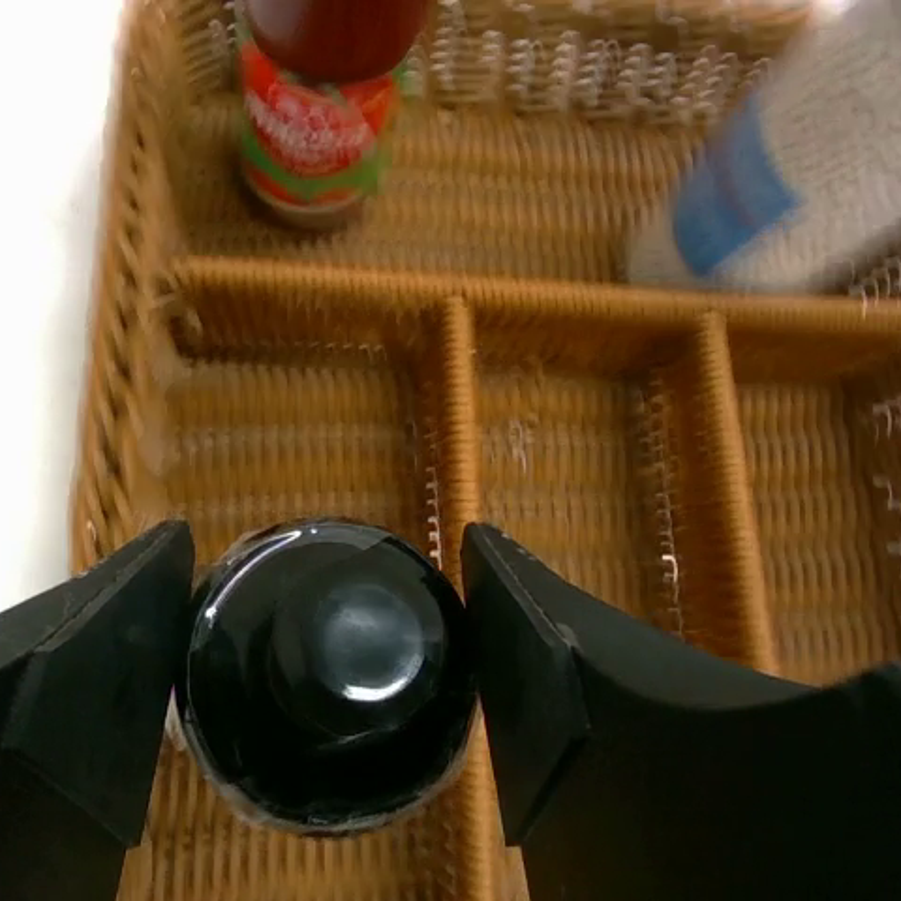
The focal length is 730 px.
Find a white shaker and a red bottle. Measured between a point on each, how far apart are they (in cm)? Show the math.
White shaker: pixel (826, 164), depth ≈ 19.0 cm
Red bottle: pixel (321, 61), depth ≈ 19.3 cm
Gap in the image plane ≈ 13.6 cm
Depth gap = 19.3 − 19.0 = 0.3 cm
Distance = √(gap in the image plane² + depth gap²) = √(13.6² + 0.3²) = 13.6 cm
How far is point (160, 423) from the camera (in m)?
0.230
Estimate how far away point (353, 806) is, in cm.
10.9
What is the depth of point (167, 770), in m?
0.101
